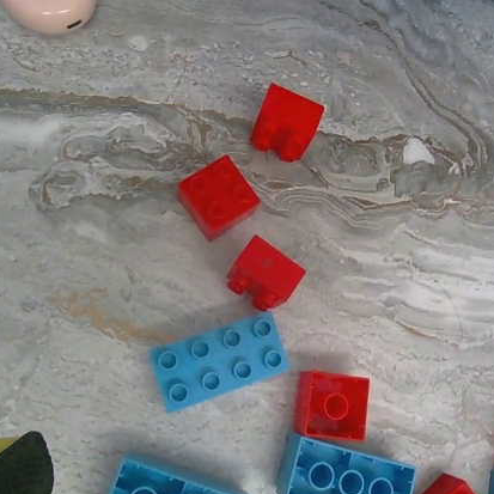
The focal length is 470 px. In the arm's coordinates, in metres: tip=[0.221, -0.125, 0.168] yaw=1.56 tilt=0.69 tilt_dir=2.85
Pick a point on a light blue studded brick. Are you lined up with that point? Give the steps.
Light blue studded brick: at (218, 361)
Going straight down, the gripper lands at: (208, 418)
Gap right in the image ≈ 0.003 m
Gap up in the image ≈ 0.028 m
Image right, in the arm's axes = (cos(yaw), sin(yaw)) = (cos(1.56), sin(1.56)) = (0.011, 1.000)
Image up, in the arm's axes = (-sin(yaw), cos(yaw)) = (-1.000, 0.011)
Move = gap right × image right + gap up × image up = 0.003 × (0.011, 1.000) + 0.028 × (-1.000, 0.011) = (-0.028, 0.003) m
New position = tip + move = (0.221, -0.125) + (-0.028, 0.003) = (0.193, -0.122) m
Distance to move = √((-0.028)² + 0.003²) = 0.028 m
Lined up (within 0.02 m)? 0.028 ≥ 0.02, so no
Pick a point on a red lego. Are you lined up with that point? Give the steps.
Red lego: at (287, 124)
Going straight down, the gripper lands at: (208, 418)
Gap right in the image ≈ 0.034 m
Gap up in the image ≈ 0.150 m
Image right, in the arm's axes = (cos(yaw), sin(yaw)) = (cos(1.56), sin(1.56)) = (0.011, 1.000)
Image up, in the arm's axes = (-sin(yaw), cos(yaw)) = (-1.000, 0.011)
Move = gap right × image right + gap up × image up = 0.034 × (0.011, 1.000) + 0.150 × (-1.000, 0.011) = (-0.150, 0.036) m
New position = tip + move = (0.221, -0.125) + (-0.150, 0.036) = (0.071, -0.089) m
Distance to move = √((-0.150)² + 0.036²) = 0.154 m
Lined up (within 0.02 m)? 0.154 ≥ 0.02, so no
